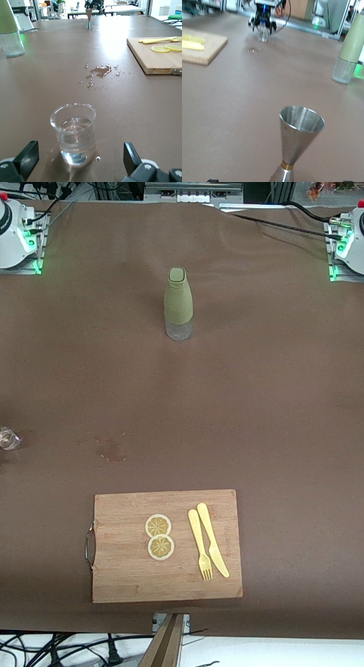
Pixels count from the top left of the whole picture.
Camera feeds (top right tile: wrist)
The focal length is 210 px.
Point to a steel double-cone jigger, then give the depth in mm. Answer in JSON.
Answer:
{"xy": [293, 162], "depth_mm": 229}

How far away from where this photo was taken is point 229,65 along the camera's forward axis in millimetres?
653

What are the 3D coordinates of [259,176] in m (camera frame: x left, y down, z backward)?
(0.018, 0.114, -0.275)

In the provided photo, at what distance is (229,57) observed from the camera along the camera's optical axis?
2.387ft

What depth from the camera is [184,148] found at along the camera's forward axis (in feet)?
0.981

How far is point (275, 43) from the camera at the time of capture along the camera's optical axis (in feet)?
3.661

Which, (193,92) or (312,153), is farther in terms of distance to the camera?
(193,92)

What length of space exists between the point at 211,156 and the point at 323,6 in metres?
3.048

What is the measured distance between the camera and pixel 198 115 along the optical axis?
38.2 centimetres

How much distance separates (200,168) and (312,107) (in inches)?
12.09

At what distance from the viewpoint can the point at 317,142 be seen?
37.2 cm

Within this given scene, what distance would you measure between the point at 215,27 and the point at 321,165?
3.370 ft

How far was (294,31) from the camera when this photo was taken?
5.947 ft

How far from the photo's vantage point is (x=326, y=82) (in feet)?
2.324

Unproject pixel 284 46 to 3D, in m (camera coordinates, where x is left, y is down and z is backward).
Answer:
(-0.064, -0.228, -1.102)

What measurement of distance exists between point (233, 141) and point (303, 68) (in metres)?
0.525

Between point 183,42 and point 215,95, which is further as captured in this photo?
point 183,42

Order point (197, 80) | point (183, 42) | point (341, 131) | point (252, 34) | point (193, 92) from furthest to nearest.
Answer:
point (252, 34), point (183, 42), point (197, 80), point (193, 92), point (341, 131)
